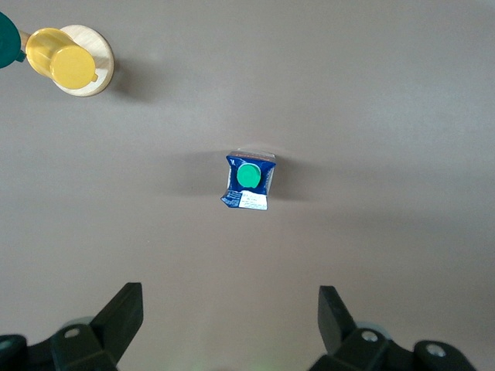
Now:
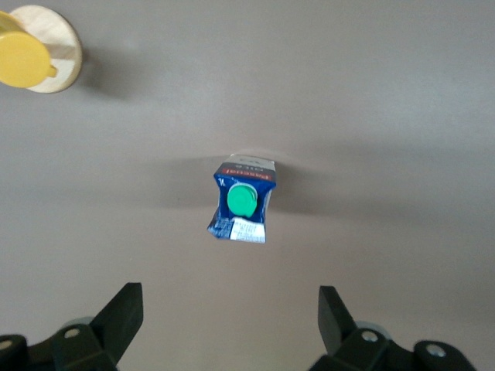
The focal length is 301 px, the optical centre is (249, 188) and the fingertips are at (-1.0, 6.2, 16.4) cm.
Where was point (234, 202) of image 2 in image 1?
[242, 176]
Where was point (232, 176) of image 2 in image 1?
[241, 158]
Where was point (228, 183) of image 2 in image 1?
[238, 163]
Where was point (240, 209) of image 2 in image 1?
[247, 182]
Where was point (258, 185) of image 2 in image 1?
[262, 164]
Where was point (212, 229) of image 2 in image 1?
[225, 199]
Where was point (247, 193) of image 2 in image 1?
[252, 170]
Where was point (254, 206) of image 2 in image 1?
[259, 180]
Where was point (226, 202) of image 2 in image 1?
[236, 178]
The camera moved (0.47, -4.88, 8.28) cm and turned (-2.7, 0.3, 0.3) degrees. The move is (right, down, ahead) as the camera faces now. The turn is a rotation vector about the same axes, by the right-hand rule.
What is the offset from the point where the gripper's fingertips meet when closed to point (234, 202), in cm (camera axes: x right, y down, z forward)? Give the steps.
In image 1: (242, 176)
Lens distortion: small
Without the rotation = (242, 176) rotated by (2.7, -0.3, -0.3) degrees = (240, 162)
Disparity in y = 162 − 202 = -40 px
Pixels from centre = 162 − 188 = -26 px
Depth = (focal length × move down − pixels from centre × move ahead) / disparity = (301 × (-4.88) − (-26) × 8.28) / (-40) = (-1468.88 − (-215.28)) / (-40) = -1253.6 / (-40) = 31.3 cm
Right of the camera = (x − centre x) × depth / focal length = (234 − 249) × 31.3 / 301 = -1.6 cm
Down from the camera = (y − centre y) × depth / focal length = (202 − 188) × 31.3 / 301 = 1.5 cm
Offset = (right, down, depth) − fingertips = (-1.6, 1.5, 31.3) − (-1.0, 6.2, 16.4) = (-0.6, -4.7, 14.9) cm
Between the fingers? no
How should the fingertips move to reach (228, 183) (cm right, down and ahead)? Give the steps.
In image 1: (238, 163)
Lens distortion: small
Without the rotation = (238, 163) rotated by (2.7, -0.3, -0.3) degrees = (236, 149)
Disparity in y = 149 − 183 = -34 px
Pixels from centre = 149 − 188 = -39 px
Depth = (focal length × move down − pixels from centre × move ahead) / disparity = (301 × (-4.88) − (-39) × 8.28) / (-34) = (-1468.88 − (-322.92)) / (-34) = -1145.96 / (-34) = 33.7 cm
Right of the camera = (x − centre x) × depth / focal length = (228 − 249) × 33.7 / 301 = -2.4 cm
Down from the camera = (y − centre y) × depth / focal length = (183 − 188) × 33.7 / 301 = -0.6 cm
Offset = (right, down, depth) − fingertips = (-2.4, -0.6, 33.7) − (-1.0, 6.2, 16.4) = (-1.4, -6.8, 17.3) cm
Between the fingers? no
